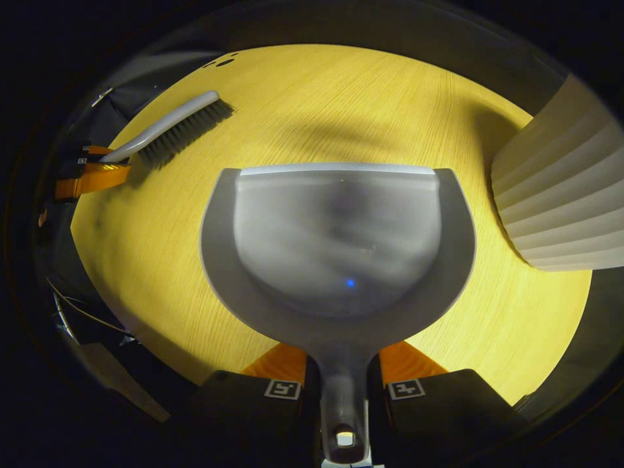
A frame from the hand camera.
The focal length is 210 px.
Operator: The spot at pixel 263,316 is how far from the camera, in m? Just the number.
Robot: 0.136
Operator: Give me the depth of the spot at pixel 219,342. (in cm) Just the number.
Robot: 17.3
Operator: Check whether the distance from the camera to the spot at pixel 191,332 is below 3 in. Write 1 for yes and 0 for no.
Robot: 0
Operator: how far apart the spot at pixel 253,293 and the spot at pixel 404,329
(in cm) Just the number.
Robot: 11.8
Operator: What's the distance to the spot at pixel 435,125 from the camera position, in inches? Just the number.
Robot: 7.8
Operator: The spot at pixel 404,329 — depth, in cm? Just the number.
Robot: 11.8
